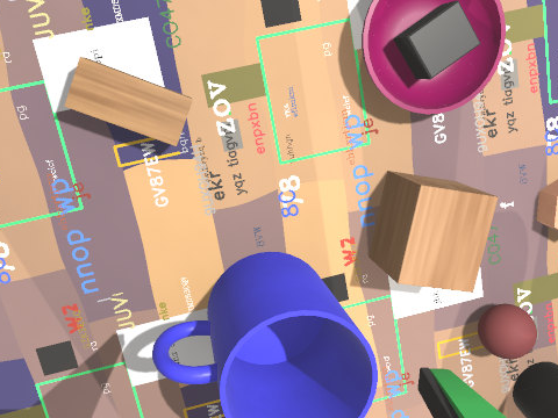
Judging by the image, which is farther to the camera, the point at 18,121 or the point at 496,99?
the point at 496,99

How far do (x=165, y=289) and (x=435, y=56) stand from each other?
23.3cm

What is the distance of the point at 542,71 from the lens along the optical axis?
0.403m

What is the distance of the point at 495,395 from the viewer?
459mm

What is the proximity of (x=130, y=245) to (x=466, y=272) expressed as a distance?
22.0cm

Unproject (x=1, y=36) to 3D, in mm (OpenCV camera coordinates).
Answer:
(-167, -104, 333)

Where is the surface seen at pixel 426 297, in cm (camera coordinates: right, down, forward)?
(10.9, 6.6, 42.7)

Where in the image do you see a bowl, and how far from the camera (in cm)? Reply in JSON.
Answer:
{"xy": [448, 83], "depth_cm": 38.2}

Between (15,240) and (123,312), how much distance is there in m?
0.086

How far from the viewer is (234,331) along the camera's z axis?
309 mm

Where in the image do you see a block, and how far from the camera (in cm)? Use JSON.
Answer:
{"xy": [431, 231], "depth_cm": 35.4}

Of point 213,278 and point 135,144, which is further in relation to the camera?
point 213,278

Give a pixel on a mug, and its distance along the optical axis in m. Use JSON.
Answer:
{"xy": [284, 351], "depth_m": 0.411}

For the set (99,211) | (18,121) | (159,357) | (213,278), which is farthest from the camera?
(213,278)

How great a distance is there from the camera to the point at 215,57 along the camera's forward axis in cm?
35.9

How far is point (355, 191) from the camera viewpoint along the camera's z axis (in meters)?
0.397

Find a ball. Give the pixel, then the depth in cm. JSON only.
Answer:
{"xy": [507, 331], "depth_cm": 40.5}

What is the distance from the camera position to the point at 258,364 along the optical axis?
1.344ft

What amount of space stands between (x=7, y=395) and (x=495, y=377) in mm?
366

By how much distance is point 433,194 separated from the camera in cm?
34.9

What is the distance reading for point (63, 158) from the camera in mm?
355
